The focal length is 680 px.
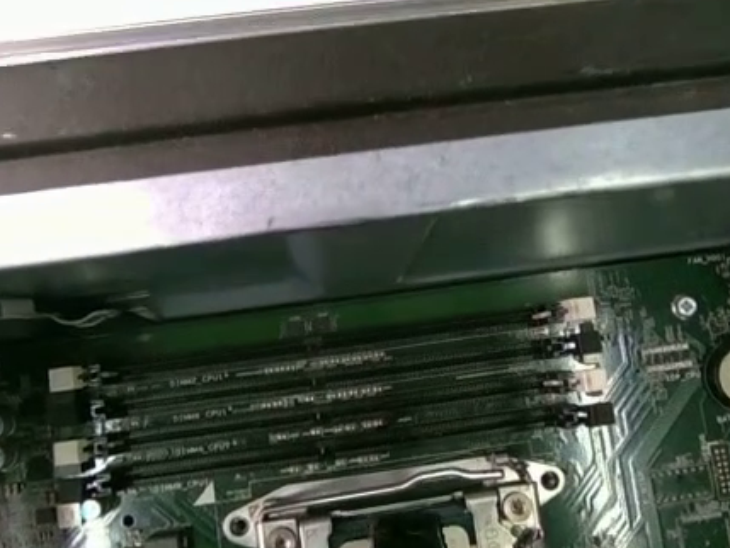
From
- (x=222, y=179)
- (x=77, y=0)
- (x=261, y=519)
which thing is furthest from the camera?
(x=77, y=0)

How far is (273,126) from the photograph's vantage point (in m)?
0.062

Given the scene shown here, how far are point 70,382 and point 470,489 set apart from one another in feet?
0.387

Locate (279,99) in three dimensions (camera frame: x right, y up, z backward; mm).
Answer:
(-8, 16, -61)

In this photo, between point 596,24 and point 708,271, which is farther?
point 708,271

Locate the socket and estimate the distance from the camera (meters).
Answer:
(276, 535), 0.194 meters

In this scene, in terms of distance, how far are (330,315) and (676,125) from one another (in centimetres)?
15.2

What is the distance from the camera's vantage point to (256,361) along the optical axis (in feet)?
0.672

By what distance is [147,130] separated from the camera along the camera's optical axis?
0.199 ft

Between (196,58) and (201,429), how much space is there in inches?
6.23

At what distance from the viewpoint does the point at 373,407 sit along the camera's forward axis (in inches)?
8.03

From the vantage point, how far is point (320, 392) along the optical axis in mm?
204

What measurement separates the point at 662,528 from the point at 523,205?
0.589ft

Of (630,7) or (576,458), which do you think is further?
(576,458)

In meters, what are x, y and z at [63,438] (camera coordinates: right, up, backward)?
(-0.083, -0.045, -0.185)

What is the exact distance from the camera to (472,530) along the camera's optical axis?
0.196 meters

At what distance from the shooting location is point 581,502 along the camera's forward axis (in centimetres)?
20.4

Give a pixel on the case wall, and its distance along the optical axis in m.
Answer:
(334,205), 0.061 m

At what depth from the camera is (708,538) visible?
0.204 meters
